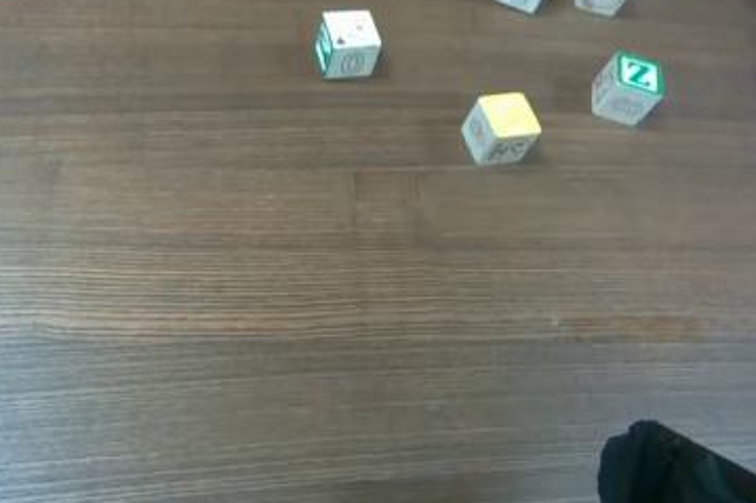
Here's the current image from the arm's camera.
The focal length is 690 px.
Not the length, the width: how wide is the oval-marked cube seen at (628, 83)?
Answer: 4.2 centimeters
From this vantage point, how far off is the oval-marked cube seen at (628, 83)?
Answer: 42.3 centimeters
